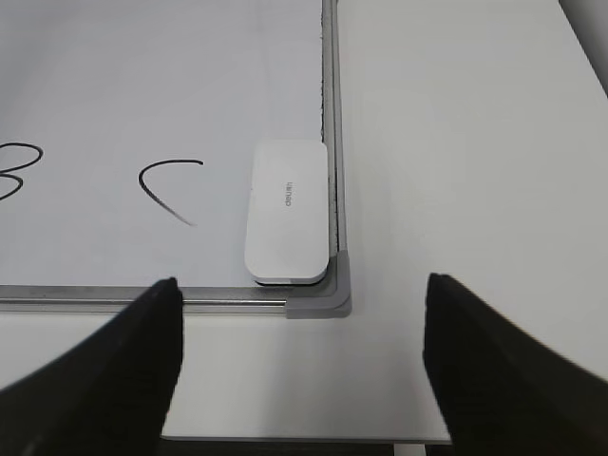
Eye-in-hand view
Query: The eraser at x=287, y=211 from the spot at pixel x=534, y=192, distance? No need to be exact. Tell me briefly.
Result: About 21 centimetres apart.
Query: Tell me how far into the scene the eraser at x=287, y=211 sits, measured from the camera. No need to be exact. Tell me briefly.
Result: 35 centimetres or so.
Query: checking depth order, the spot at pixel x=422, y=418 or the spot at pixel x=416, y=124 nearer the camera? Answer in a sentence.
Result: The spot at pixel x=422, y=418 is in front.
